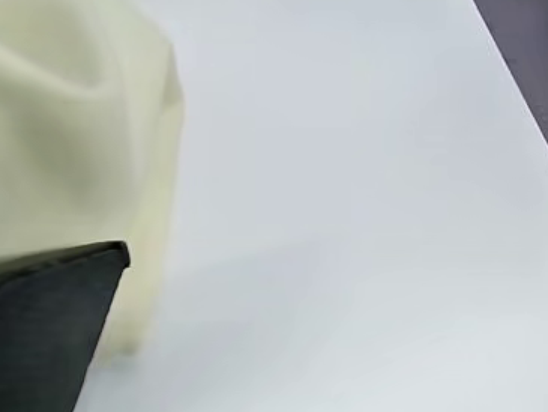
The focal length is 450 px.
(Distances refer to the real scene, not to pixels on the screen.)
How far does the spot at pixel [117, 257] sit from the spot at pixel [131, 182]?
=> 3.6 centimetres
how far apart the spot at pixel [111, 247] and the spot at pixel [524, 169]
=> 26.6 centimetres
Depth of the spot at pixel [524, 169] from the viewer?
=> 27.6 centimetres
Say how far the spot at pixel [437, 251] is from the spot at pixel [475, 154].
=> 8.5 centimetres
